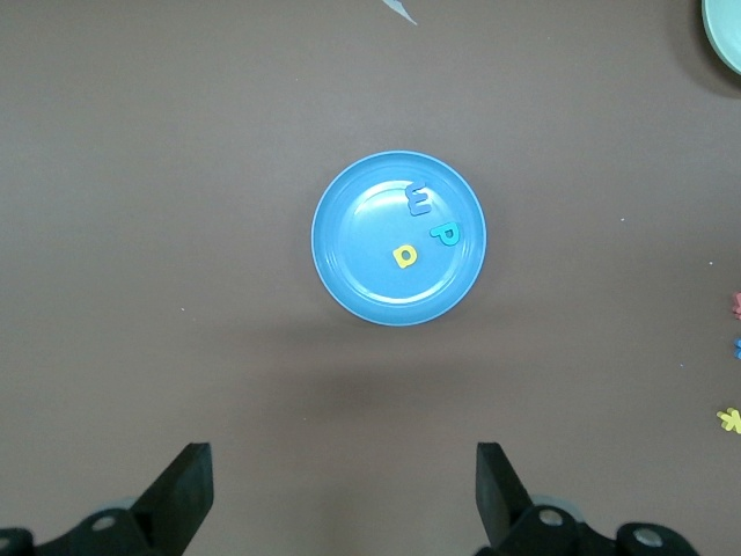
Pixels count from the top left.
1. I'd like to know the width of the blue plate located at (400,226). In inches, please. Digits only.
8
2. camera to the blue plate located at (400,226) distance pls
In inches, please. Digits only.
21
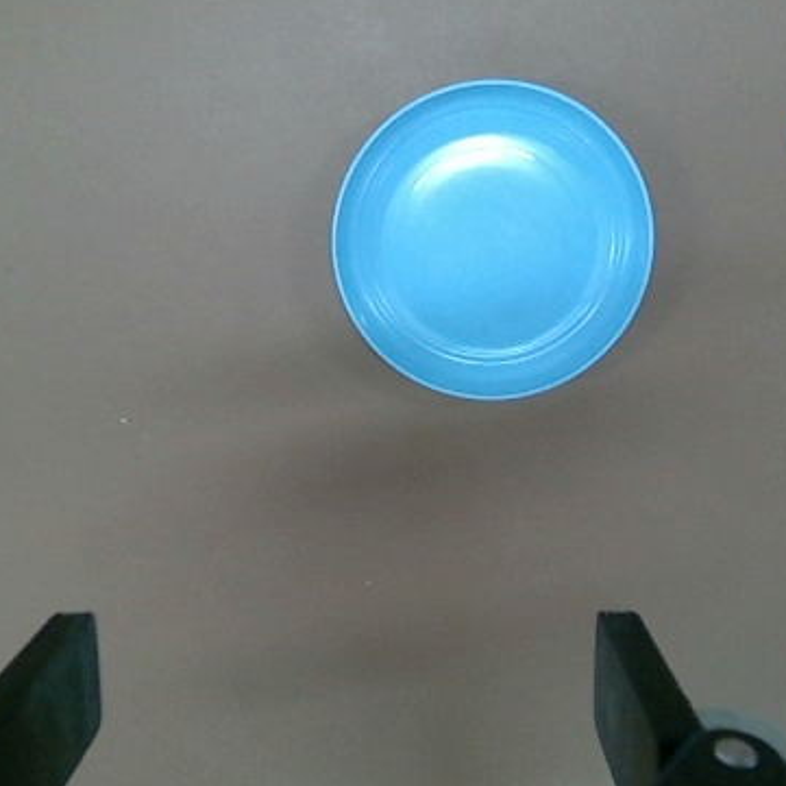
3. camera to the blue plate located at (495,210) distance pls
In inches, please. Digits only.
21
